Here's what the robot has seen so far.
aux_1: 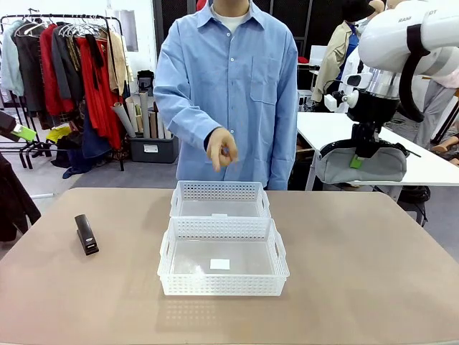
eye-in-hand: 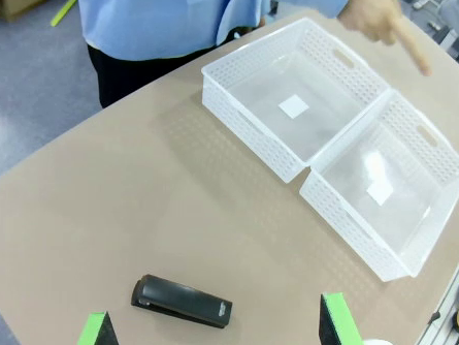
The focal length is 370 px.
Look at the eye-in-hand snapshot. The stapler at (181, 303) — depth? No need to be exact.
Around 41 centimeters.
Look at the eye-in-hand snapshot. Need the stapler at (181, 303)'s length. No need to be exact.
Looks like 12 centimeters.
